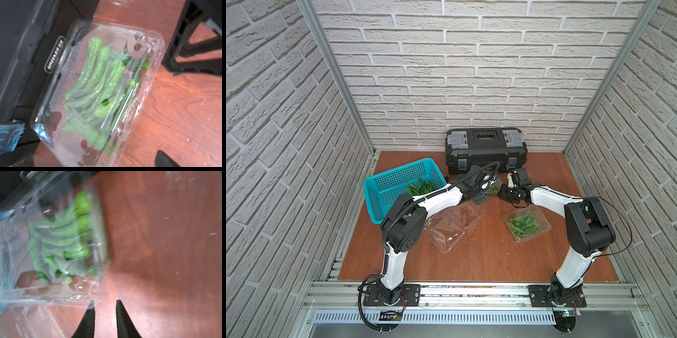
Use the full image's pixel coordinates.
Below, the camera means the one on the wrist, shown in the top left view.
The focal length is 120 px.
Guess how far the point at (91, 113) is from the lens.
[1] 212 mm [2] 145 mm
[1]
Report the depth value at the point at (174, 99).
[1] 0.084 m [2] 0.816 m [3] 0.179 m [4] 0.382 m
[3]
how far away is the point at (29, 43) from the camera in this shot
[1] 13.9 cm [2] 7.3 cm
[1]
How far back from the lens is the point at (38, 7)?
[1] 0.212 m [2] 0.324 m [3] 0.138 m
[3]
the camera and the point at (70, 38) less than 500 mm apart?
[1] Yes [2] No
[1]
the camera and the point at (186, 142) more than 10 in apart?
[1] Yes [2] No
[2]
